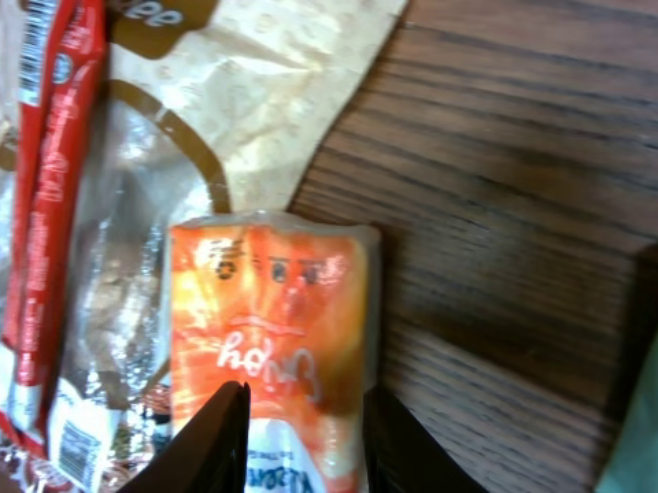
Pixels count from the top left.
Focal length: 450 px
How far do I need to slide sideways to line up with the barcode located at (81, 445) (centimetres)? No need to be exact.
Left by 7 centimetres.
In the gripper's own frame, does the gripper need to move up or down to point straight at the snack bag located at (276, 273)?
Up.
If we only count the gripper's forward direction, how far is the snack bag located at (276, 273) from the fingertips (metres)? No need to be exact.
0.02 metres.
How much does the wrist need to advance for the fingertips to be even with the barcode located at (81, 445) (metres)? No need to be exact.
0.03 metres.
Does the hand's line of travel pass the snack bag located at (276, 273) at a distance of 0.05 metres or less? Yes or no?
Yes.
